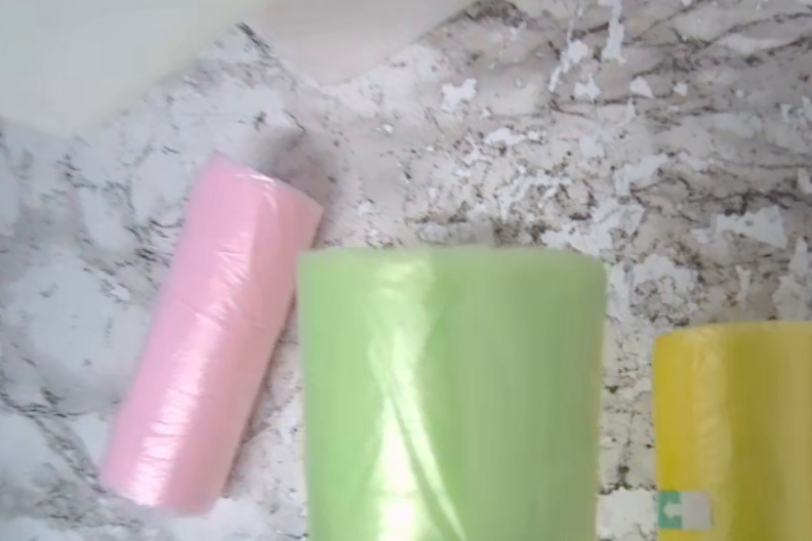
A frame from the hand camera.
From this photo, how wide is the pink roll at pixel (247, 222)?
Options: 47 millimetres | 73 millimetres
Answer: 47 millimetres
what length is the pink roll at pixel (247, 222)
Options: 128 millimetres | 66 millimetres | 248 millimetres
Answer: 128 millimetres
